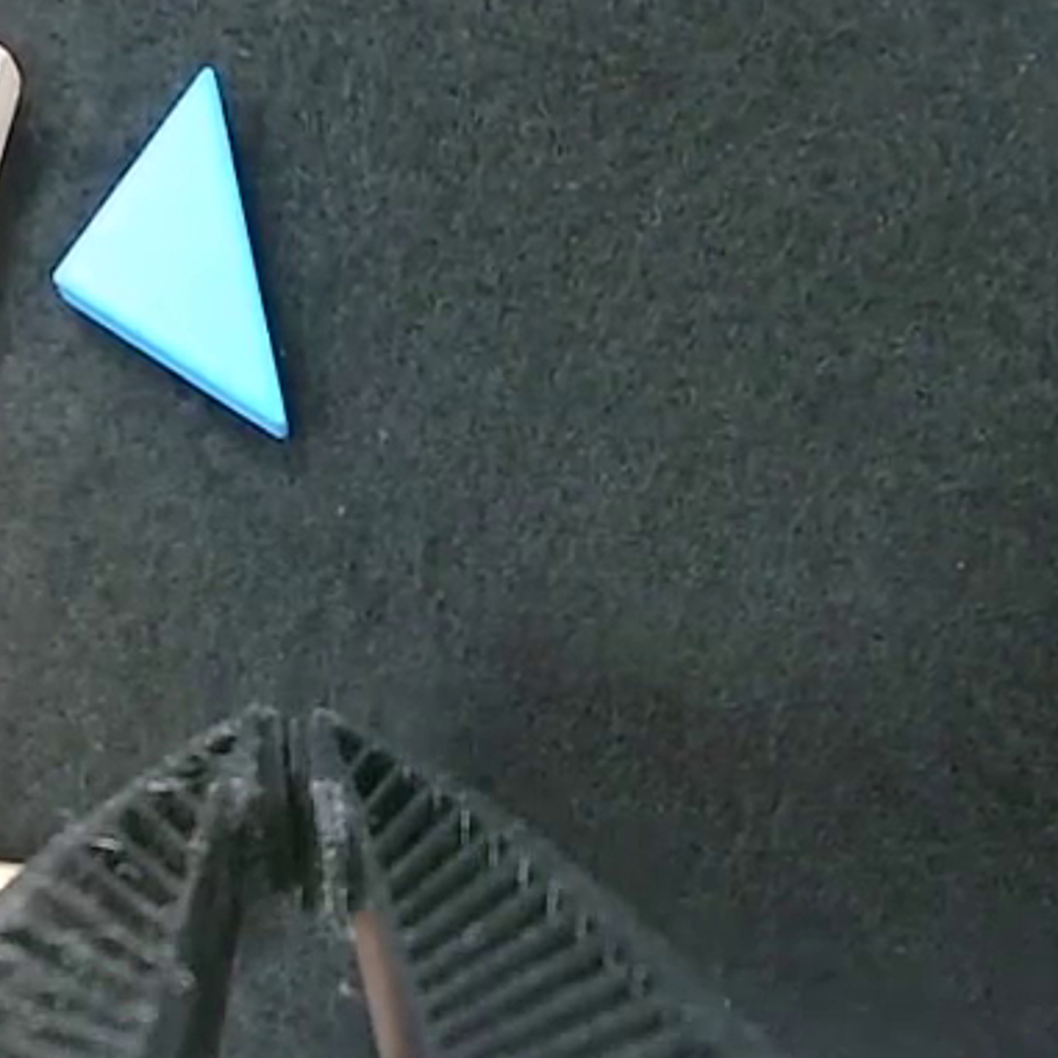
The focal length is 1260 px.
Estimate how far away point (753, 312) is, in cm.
16.7
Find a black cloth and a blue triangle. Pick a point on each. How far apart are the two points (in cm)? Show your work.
Black cloth: pixel (781, 481), depth ~ 16.4 cm
Blue triangle: pixel (159, 267), depth ~ 15.5 cm
Gap across the image ~ 8.3 cm
Depth gap = 16.4 - 15.5 = 0.9 cm
Distance = sqrt(gap across the image**2 + depth gap**2) = sqrt(8.3**2 + 0.9**2) = 8.3 cm
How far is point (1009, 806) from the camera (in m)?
0.16
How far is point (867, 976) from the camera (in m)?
0.16
